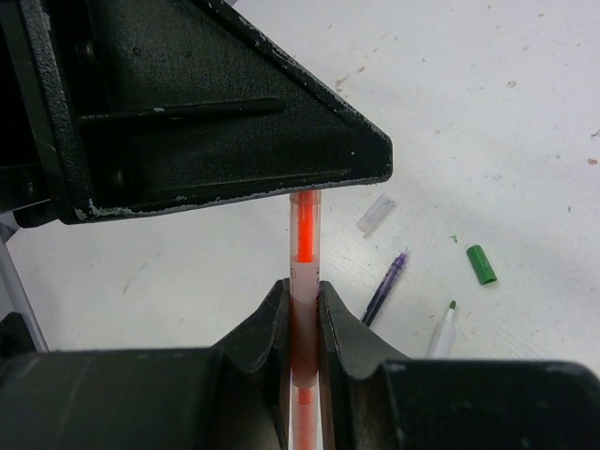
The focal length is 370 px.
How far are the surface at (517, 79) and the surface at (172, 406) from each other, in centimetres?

42.1 centimetres

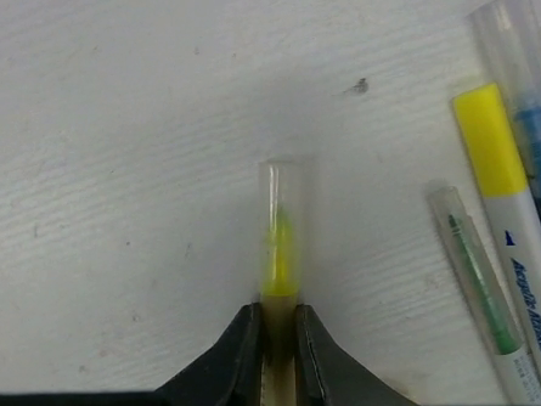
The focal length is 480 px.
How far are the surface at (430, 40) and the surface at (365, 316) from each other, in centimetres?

8.4 centimetres

